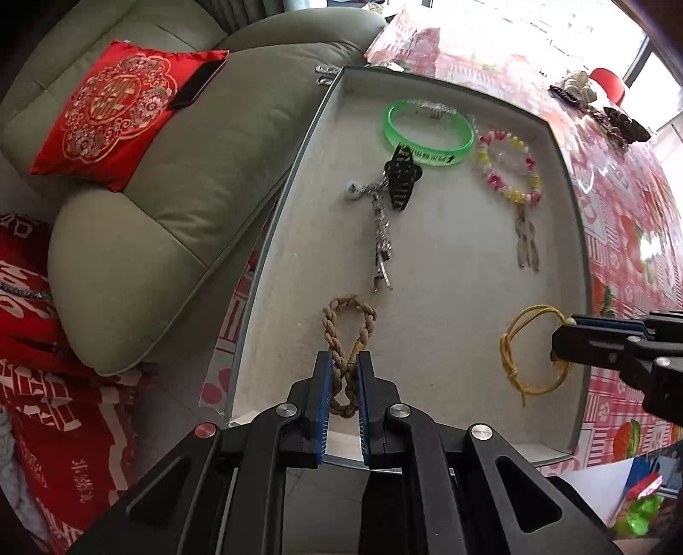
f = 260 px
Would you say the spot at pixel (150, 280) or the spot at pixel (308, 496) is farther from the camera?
Out of the spot at pixel (150, 280) and the spot at pixel (308, 496), the one further from the camera is the spot at pixel (308, 496).
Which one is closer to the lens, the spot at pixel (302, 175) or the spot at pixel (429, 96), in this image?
Between the spot at pixel (429, 96) and the spot at pixel (302, 175), the nearer to the camera turns out to be the spot at pixel (302, 175).
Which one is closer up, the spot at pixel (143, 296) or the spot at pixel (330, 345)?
Of the spot at pixel (143, 296) and the spot at pixel (330, 345), the camera is closer to the spot at pixel (330, 345).
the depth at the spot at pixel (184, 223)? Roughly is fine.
The range from the camera to the spot at pixel (184, 223) is 0.30 metres.
